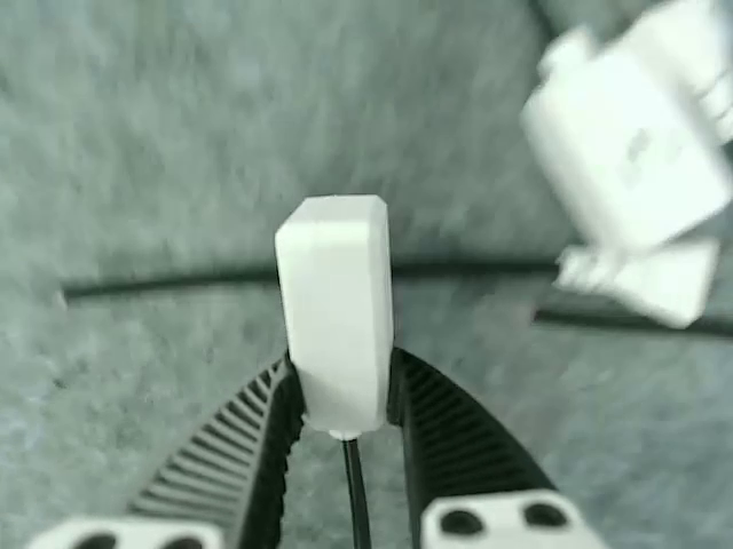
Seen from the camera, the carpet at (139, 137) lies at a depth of 13.6 centimetres.
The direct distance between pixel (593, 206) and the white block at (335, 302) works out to 7.4 centimetres.
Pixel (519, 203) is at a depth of 14.8 centimetres.
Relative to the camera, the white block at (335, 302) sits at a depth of 10.8 centimetres.
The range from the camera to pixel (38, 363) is 13.9 centimetres.
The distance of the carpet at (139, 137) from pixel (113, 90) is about 1.3 centimetres.
